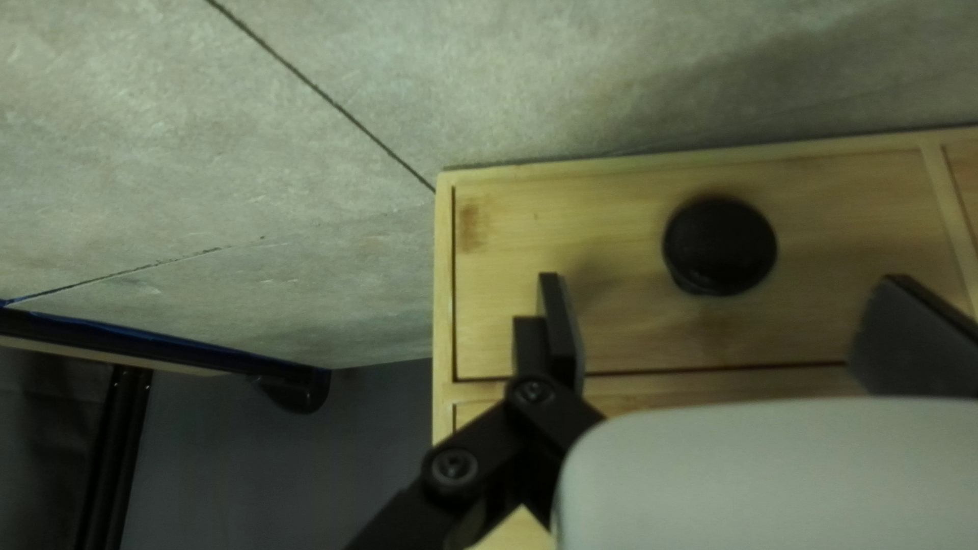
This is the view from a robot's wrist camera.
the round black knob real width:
3 centimetres
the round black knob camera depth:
17 centimetres
